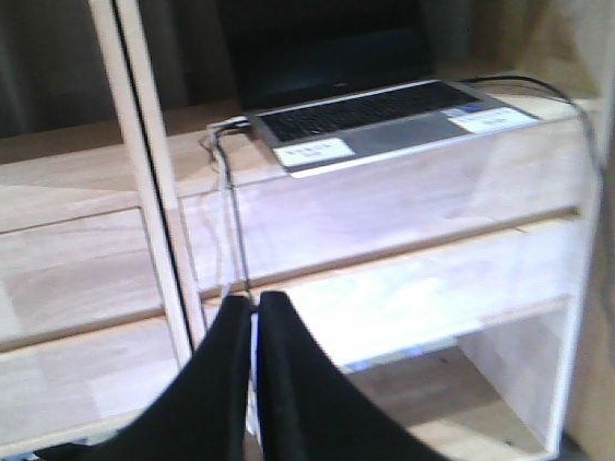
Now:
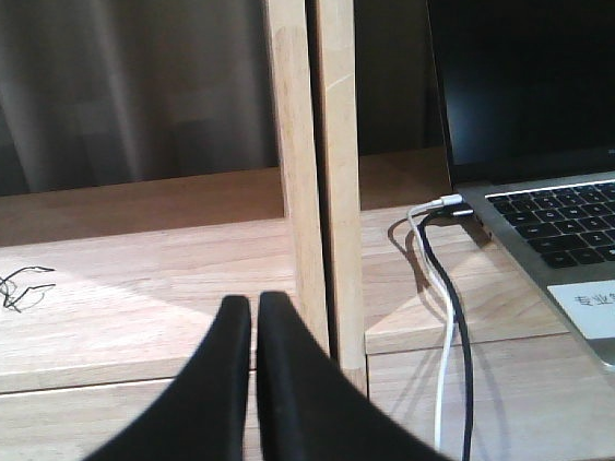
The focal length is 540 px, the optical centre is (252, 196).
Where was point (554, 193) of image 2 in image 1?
[296, 110]
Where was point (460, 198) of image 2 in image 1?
[243, 118]
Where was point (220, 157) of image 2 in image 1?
[91, 117]
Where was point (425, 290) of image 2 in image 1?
[213, 162]
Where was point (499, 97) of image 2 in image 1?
[265, 55]
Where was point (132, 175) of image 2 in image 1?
[22, 131]
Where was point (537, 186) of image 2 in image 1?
[288, 107]
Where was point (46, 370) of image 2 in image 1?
out of view
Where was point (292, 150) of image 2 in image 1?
[113, 70]
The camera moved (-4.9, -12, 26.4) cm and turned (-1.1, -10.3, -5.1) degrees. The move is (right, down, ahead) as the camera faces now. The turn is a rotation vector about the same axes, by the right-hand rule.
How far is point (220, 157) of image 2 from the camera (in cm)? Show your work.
Same point in image 1: (91, 117)
Lens distortion: small
With the camera's turn undone = (91, 117) rotated by (1.1, 10.3, 5.1) degrees = (200, 100)
Disparity in y = 100 − 157 = -57 px
Pixels from centre = 100 − 196 = -96 px
Depth = (focal length × move down − pixels from centre × move ahead) ÷ disparity = (540 × (-12) − (-96) × 26.4) ÷ (-57) = (-6480 − (-2534.4)) ÷ (-57) = -3945.6 ÷ (-57) = 69.2 cm
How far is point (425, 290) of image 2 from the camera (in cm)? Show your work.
Same point in image 1: (213, 162)
Lens distortion: small
With the camera's turn undone = (213, 162) rotated by (1.1, 10.3, 5.1) degrees = (314, 152)
Disparity in y = 152 − 290 = -138 px
Pixels from centre = 152 − 196 = -44 px
Depth = (focal length × move down − pixels from centre × move ahead) ÷ disparity = (540 × (-12) − (-44) × 26.4) ÷ (-138) = (-6480 − (-1161.6)) ÷ (-138) = -5318.4 ÷ (-138) = 38.5 cm
